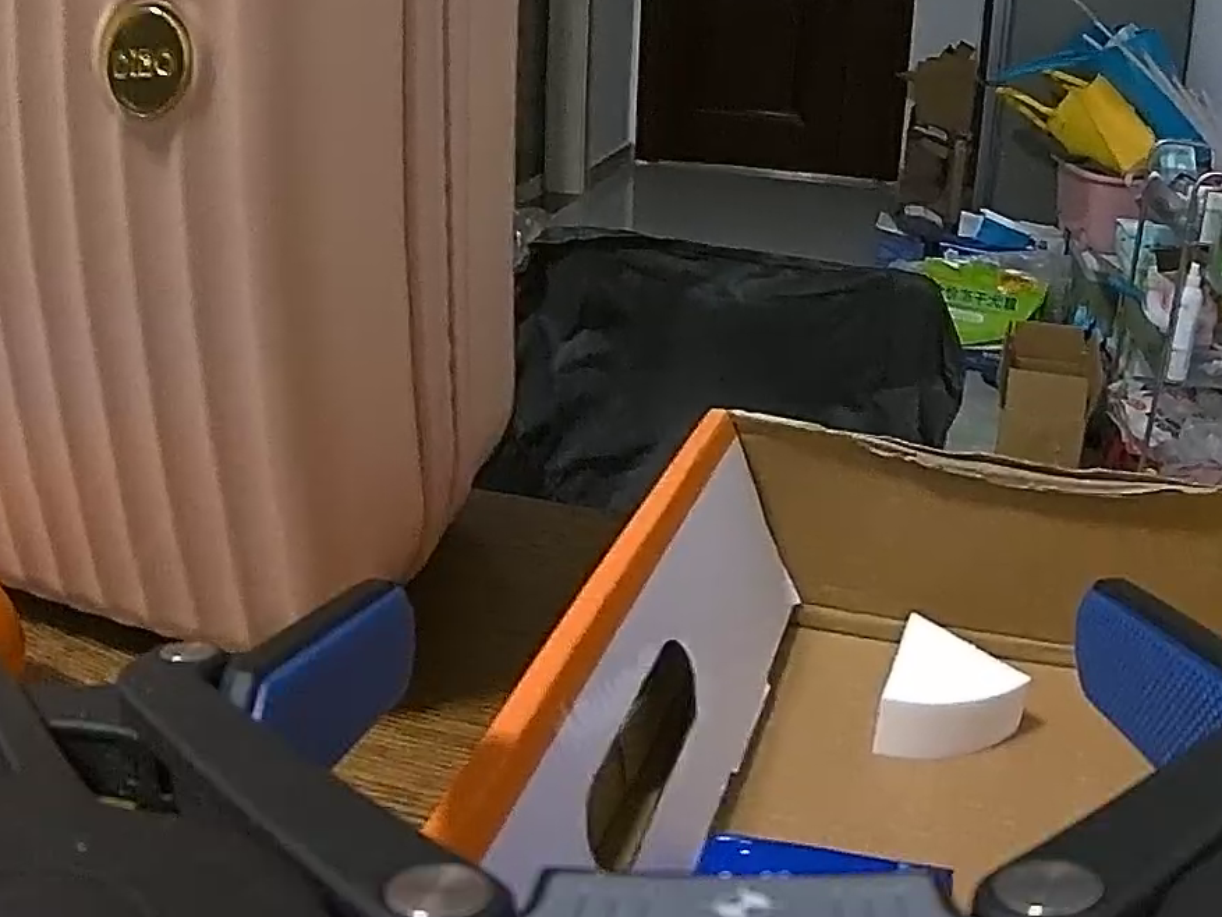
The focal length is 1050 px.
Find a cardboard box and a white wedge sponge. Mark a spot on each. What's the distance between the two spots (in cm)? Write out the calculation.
Cardboard box: pixel (1049, 367), depth ≈ 195.3 cm
White wedge sponge: pixel (949, 701), depth ≈ 25.8 cm
Gap in the image plane ≈ 52.9 cm
Depth gap = 195.3 - 25.8 = 169.5 cm
Distance = √(gap in the image plane² + depth gap²) = √(52.9² + 169.5²) = 177.6 cm
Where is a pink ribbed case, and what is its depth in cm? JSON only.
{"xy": [191, 367], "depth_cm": 22.3}
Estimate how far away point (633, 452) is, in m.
1.017
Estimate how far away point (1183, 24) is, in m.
2.520
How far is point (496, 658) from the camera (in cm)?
29.3
